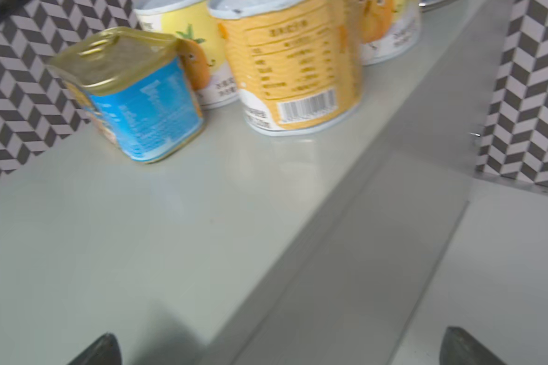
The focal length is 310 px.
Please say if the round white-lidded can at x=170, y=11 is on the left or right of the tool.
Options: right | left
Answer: left
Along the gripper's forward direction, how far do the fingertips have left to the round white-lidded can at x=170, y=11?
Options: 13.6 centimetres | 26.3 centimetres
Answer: 13.6 centimetres
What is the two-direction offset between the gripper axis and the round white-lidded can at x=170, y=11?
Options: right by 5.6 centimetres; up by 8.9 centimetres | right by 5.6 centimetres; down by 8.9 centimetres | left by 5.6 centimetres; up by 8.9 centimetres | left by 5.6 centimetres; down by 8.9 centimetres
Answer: left by 5.6 centimetres; up by 8.9 centimetres
